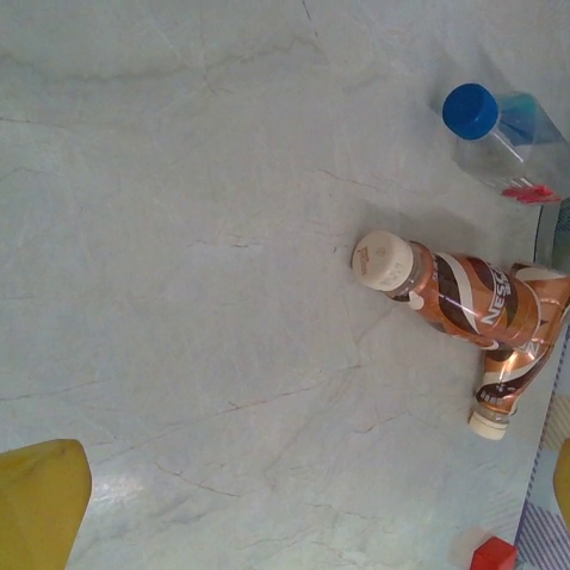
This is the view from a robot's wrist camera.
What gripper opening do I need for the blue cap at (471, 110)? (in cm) Looks like 3.3 cm.
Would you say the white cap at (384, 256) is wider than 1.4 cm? yep
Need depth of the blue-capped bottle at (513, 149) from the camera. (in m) About 0.306 m from the camera.
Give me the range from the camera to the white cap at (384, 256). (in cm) I'd say 25.6 cm.
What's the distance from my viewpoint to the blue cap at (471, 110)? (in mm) The depth is 283 mm.
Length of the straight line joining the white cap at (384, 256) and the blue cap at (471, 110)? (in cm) The distance is about 11.1 cm.
